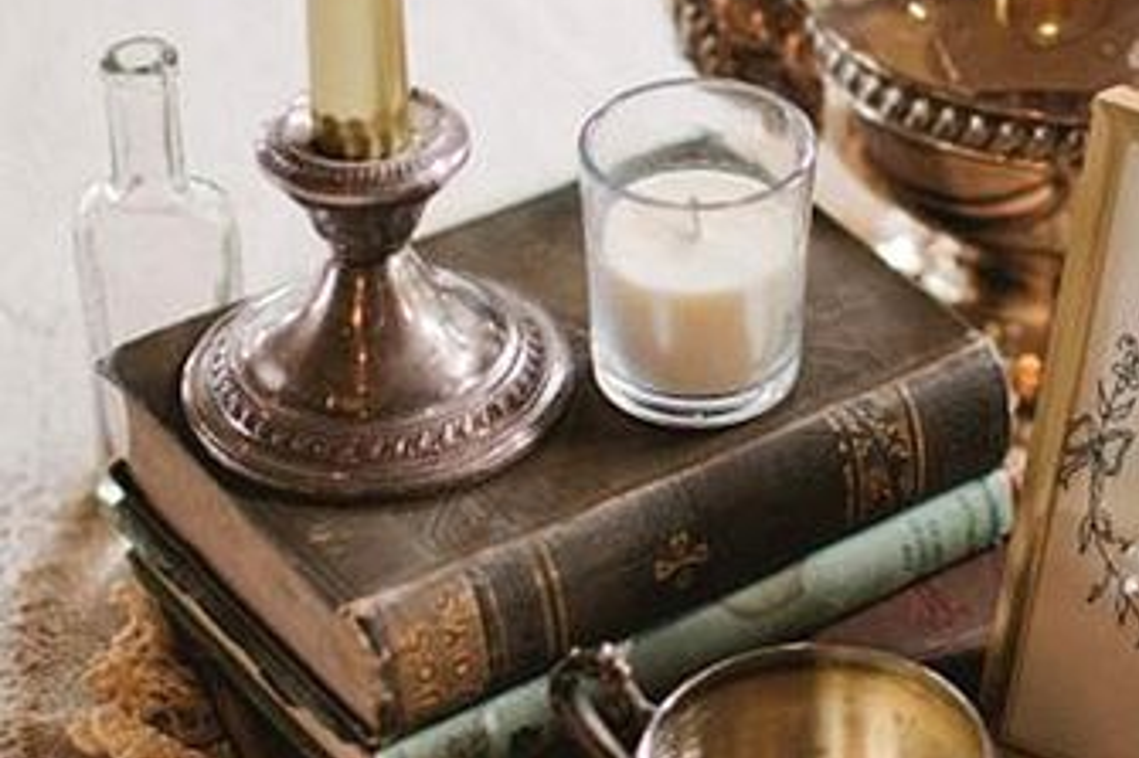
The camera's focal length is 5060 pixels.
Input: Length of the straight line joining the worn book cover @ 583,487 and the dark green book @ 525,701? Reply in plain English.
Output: The dark green book @ 525,701 lies at a distance from the worn book cover @ 583,487 of about 4.2cm.
